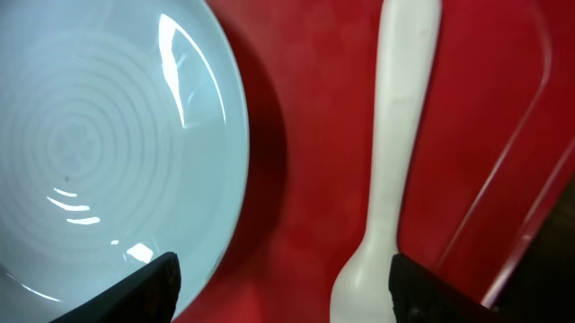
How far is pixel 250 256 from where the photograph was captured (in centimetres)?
13.3

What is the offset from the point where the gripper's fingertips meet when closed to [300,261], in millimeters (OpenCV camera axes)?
(7, 10, 35)

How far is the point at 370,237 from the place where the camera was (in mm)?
122

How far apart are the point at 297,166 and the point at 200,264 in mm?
60

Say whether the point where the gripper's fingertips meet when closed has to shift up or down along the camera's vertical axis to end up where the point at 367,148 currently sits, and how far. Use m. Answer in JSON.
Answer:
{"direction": "up", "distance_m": 0.040}

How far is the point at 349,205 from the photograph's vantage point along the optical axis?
12.7 centimetres

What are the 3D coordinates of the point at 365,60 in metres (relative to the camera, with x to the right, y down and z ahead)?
(0.035, -0.043, 0.125)

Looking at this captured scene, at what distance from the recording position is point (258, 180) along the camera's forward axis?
5.20 inches

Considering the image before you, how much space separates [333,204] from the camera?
0.128 m

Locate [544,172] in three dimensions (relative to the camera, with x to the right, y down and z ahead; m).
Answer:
(0.098, 0.005, 0.109)

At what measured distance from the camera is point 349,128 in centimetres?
12.6

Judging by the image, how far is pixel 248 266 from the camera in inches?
5.24

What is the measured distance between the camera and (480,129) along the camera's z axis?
11.8cm

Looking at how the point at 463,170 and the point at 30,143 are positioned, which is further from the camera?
the point at 30,143

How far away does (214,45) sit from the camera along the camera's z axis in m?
0.123

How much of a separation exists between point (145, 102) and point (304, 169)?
8.1cm

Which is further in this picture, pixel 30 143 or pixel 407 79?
pixel 30 143

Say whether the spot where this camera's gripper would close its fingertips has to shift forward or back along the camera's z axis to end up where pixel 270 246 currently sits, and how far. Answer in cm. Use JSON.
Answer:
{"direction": "forward", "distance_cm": 3.7}

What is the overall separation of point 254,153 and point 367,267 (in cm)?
6.8

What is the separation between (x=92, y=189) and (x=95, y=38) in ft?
0.243

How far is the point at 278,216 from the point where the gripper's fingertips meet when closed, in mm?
37

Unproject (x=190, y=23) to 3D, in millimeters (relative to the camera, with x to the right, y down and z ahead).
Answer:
(-41, -60, 128)

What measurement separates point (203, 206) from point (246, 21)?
87mm

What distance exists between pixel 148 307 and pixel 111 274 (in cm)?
8.3
